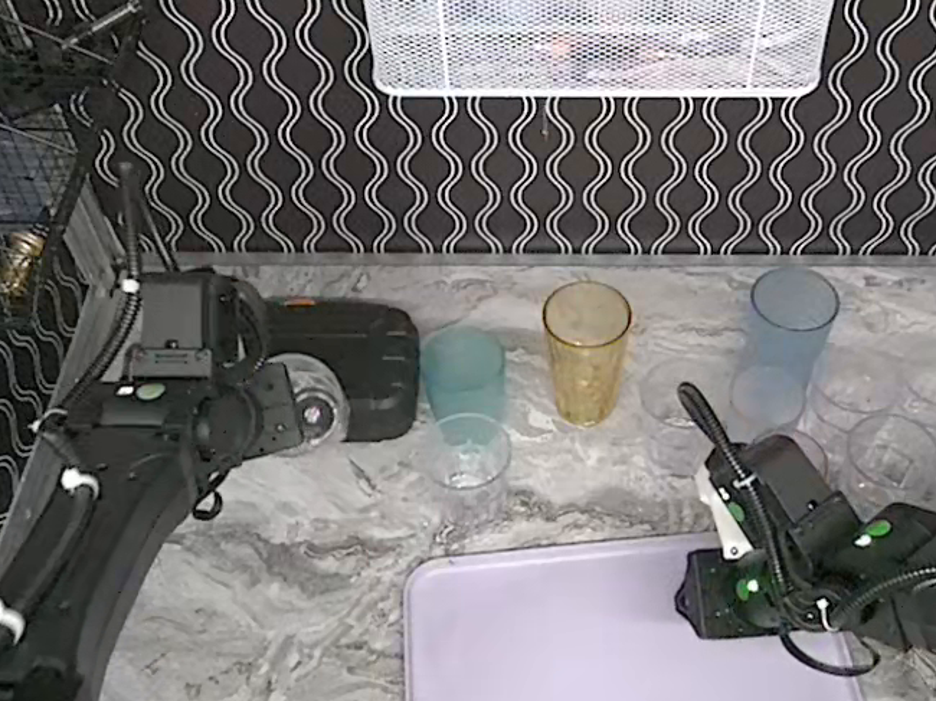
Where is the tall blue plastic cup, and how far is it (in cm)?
(792, 310), 99.4 cm
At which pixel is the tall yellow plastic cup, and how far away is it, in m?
(588, 341), 0.975 m
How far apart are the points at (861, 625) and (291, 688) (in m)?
0.506
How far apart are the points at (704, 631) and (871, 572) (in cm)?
18.5
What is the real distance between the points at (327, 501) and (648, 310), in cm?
41.0
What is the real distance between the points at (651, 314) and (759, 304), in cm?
19.1
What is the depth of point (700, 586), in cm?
78.7
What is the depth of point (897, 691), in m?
0.915
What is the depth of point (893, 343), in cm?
116.3
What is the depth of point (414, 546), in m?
0.998
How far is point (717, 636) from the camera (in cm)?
78.5
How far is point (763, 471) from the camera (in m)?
0.692
